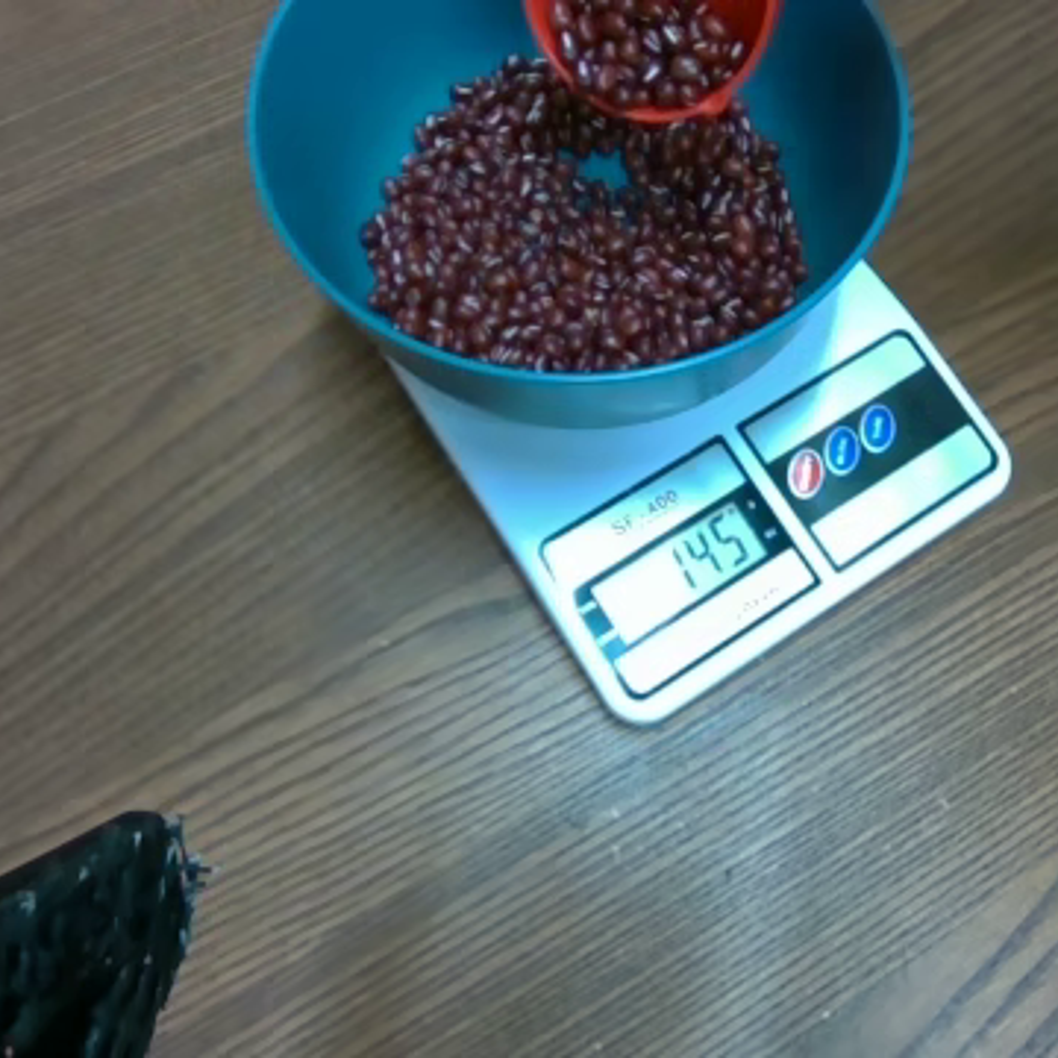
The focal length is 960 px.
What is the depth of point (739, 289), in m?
0.278
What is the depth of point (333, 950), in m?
0.265
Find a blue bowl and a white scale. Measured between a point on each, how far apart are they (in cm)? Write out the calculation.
Blue bowl: pixel (360, 60), depth ≈ 27.1 cm
White scale: pixel (697, 524), depth ≈ 29.1 cm
Difference across the image ≈ 16.4 cm
Depth difference = 29.1 - 27.1 = 2.0 cm
Total distance = √(difference across the image² + depth difference²) = √(16.4² + 2.0²) = 16.5 cm
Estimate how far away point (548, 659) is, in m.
0.295
